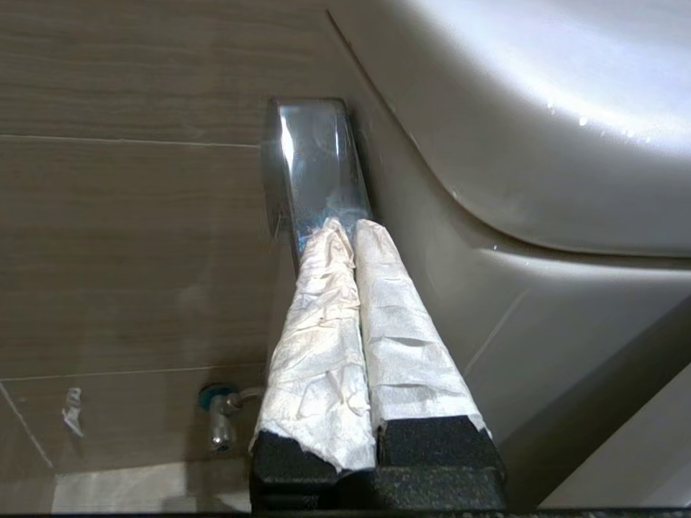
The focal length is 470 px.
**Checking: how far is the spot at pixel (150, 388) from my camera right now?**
21.5 inches

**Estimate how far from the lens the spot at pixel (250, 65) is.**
12.0 inches

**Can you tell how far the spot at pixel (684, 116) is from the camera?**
3.6 inches

